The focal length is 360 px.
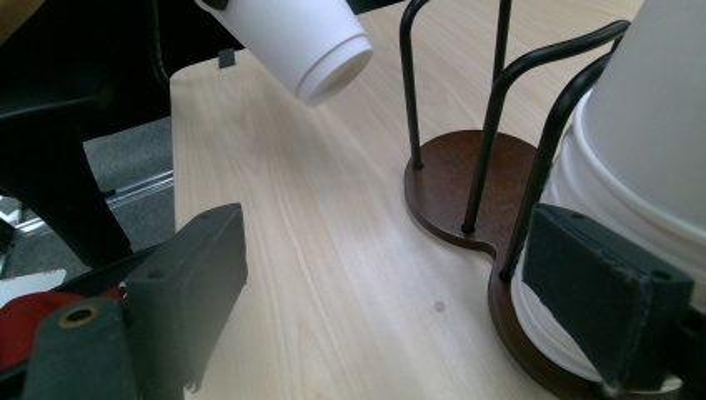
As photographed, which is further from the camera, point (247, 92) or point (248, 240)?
point (247, 92)

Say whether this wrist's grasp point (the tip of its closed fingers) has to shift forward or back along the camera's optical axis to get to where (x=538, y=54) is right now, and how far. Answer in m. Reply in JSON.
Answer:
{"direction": "forward", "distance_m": 0.028}

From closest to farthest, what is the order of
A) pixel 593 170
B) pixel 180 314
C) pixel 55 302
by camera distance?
pixel 180 314, pixel 593 170, pixel 55 302

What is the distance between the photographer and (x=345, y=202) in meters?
0.273

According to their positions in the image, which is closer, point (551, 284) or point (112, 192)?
point (551, 284)

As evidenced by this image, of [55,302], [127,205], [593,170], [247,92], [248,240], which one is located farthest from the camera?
[127,205]

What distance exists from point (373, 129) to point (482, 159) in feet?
0.514

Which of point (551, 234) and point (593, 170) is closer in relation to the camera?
point (551, 234)

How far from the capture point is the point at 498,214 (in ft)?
0.767

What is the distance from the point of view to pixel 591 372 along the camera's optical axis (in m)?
0.159

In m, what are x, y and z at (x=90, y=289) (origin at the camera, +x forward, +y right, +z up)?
(0.417, -0.304, -0.104)

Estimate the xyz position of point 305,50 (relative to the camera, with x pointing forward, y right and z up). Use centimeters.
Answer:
(22.3, -2.9, 9.2)

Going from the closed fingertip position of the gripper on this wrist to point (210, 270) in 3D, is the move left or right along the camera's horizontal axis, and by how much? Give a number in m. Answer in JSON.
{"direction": "left", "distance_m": 0.039}

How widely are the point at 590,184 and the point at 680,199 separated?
0.024 metres

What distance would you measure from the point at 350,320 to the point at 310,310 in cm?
2.6

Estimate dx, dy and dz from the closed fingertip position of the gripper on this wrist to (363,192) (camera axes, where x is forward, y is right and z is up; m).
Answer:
(0.165, 0.000, 0.012)

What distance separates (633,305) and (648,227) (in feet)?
0.153

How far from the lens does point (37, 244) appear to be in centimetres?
119.1

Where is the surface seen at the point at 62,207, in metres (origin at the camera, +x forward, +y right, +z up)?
(0.401, -0.324, -0.009)

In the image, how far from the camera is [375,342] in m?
0.204

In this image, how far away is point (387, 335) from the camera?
205 millimetres

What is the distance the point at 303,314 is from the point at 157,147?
144.0 cm

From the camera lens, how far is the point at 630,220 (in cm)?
10.1

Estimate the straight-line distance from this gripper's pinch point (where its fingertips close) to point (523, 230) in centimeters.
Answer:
9.6

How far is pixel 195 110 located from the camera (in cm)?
38.6

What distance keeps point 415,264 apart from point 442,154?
0.092 metres

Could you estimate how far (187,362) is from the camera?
6.7 cm
